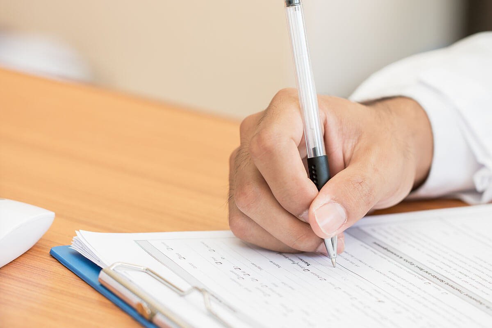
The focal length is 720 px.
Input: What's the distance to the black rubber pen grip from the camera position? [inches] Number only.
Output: 16.0
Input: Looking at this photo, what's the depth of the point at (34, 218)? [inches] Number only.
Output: 15.5
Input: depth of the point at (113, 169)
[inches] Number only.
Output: 21.6
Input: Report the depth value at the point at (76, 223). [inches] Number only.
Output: 17.7
